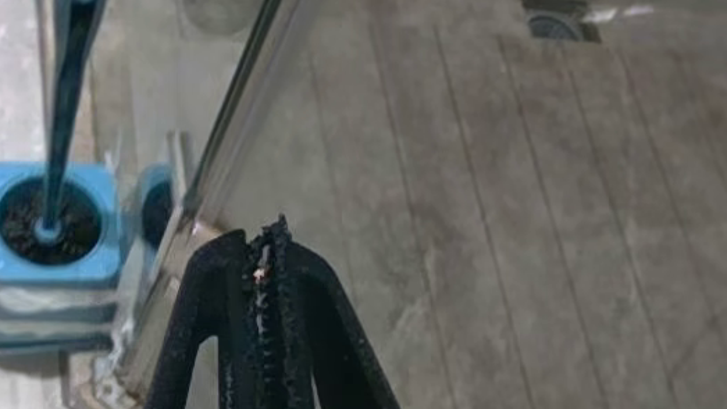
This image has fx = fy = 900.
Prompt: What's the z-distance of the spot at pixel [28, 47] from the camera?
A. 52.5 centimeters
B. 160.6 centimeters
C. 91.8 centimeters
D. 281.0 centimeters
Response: C

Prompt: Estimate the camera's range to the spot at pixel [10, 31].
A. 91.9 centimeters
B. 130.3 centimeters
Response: A

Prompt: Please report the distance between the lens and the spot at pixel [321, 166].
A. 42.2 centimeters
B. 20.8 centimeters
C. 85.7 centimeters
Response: A

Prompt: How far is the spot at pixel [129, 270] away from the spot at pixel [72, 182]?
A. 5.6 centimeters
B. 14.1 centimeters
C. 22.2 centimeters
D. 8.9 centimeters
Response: D

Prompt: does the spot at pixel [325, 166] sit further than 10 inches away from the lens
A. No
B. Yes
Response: B

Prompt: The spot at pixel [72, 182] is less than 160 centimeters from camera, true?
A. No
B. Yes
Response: B

